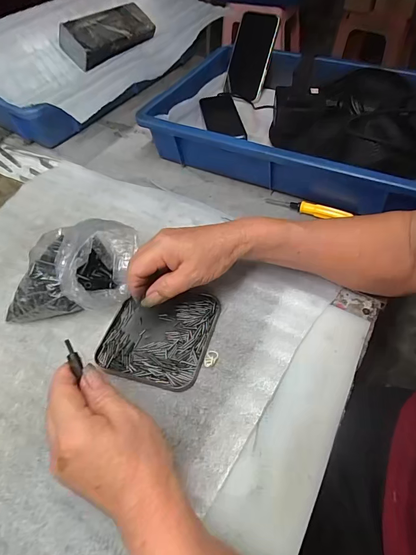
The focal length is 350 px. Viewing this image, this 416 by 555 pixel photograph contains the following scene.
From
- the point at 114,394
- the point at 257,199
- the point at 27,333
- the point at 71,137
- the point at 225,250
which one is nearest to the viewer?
the point at 114,394

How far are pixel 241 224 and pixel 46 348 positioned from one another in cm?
23.0

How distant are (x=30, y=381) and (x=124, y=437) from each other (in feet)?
0.517

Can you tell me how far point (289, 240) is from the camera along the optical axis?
329 millimetres

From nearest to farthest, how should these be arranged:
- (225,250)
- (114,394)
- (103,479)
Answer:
(103,479) → (114,394) → (225,250)

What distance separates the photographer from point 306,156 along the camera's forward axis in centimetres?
39.0

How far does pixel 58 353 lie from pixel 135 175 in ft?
0.930

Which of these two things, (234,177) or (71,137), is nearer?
(234,177)

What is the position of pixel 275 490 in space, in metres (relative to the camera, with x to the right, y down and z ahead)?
(0.053, 0.161, 0.273)

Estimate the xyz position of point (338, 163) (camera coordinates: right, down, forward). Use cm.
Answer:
(15.2, -13.3, 37.8)

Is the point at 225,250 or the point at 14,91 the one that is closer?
the point at 225,250

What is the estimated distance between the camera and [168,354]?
0.350m

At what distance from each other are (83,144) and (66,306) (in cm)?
33.1

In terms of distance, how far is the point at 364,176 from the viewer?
0.364 metres

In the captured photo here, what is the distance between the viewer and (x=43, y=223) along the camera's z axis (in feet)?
1.554

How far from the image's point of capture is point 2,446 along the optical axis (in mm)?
320

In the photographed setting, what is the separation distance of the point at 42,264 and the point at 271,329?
236mm

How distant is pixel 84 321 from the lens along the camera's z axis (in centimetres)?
38.8

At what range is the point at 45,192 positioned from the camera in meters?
0.498

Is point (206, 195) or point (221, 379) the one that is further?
point (206, 195)

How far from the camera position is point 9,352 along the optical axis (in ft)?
1.229

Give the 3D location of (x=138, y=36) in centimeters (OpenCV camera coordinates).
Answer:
(-12.3, -43.3, 60.1)
